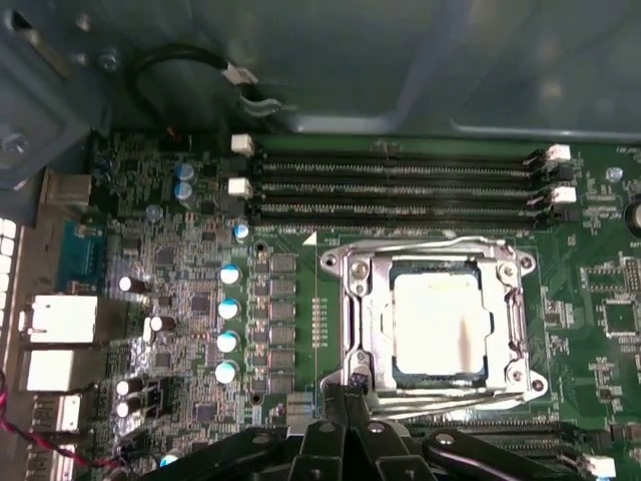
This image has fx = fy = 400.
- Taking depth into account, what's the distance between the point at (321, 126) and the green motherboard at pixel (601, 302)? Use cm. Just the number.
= 16.1
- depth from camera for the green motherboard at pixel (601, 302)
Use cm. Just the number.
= 19.0
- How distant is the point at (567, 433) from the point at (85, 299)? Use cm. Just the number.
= 20.5
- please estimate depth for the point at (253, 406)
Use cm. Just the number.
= 17.2
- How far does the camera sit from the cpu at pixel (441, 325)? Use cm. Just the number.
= 17.5
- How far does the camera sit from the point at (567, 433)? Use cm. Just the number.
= 17.0
